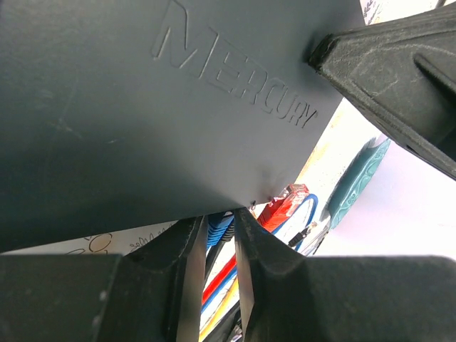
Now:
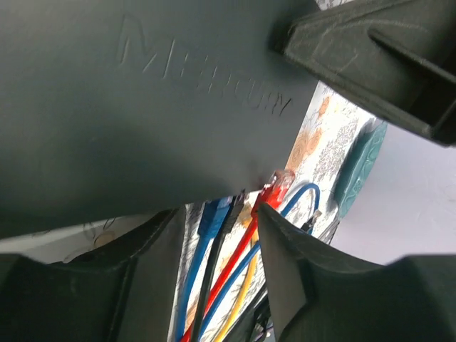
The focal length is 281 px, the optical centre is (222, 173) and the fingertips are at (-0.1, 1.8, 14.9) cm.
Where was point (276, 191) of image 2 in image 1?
[287, 205]
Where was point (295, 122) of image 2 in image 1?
[314, 136]
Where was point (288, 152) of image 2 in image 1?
[301, 166]
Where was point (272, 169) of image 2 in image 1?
[284, 181]
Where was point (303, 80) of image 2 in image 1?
[329, 94]
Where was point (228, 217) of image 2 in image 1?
[230, 226]
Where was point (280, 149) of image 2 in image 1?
[296, 162]
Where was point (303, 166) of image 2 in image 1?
[306, 176]
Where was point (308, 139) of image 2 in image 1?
[316, 150]
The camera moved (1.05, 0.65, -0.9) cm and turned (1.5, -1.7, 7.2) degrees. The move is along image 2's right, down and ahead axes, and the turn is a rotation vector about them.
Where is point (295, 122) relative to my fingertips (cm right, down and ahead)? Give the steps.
Same point in image 1: (314, 136)
Lens distortion: small
With the camera's turn undone = (314, 136) rotated by (-1.5, 1.7, -7.2) degrees = (318, 131)
Parallax in x = 318 - 295 = 23 px
Pixels from centre = 318 - 222 = 96 px
Depth = (focal length * move right - pixels from centre * move ahead) / parallax = (281 * 1.05 - 96 * (-0.9)) / 23 = (295.05 - (-86.4)) / 23 = 381.45 / 23 = 16.6 cm
Right of the camera = (x - centre x) * depth / focal length = (295 - 222) * 16.6 / 281 = 4.3 cm
Down from the camera = (y - centre y) * depth / focal length = (122 - 173) * 16.6 / 281 = -3.0 cm
From the fingertips = (right, down, depth) - fingertips = (4.3, -3.0, 16.6) - (-0.1, 1.8, 14.9) = (4.4, -4.8, 1.7) cm
If I closed now, would that point be between the fingertips? no
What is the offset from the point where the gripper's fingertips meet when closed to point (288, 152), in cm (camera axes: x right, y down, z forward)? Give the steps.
Same point in image 1: (301, 166)
Lens distortion: small
With the camera's turn undone = (301, 166) rotated by (-1.5, 1.7, -7.2) degrees = (309, 163)
Parallax in x = 309 - 288 = 21 px
Pixels from centre = 309 - 222 = 87 px
Depth = (focal length * move right - pixels from centre * move ahead) / parallax = (281 * 1.05 - 87 * (-0.9)) / 21 = (295.05 - (-78.3)) / 21 = 373.35 / 21 = 17.8 cm
Right of the camera = (x - centre x) * depth / focal length = (288 - 222) * 17.8 / 281 = 4.2 cm
Down from the camera = (y - centre y) * depth / focal length = (152 - 173) * 17.8 / 281 = -1.3 cm
From the fingertips = (right, down, depth) - fingertips = (4.2, -1.3, 17.8) - (-0.1, 1.8, 14.9) = (4.3, -3.1, 2.9) cm
If I closed now, would that point be between the fingertips? no
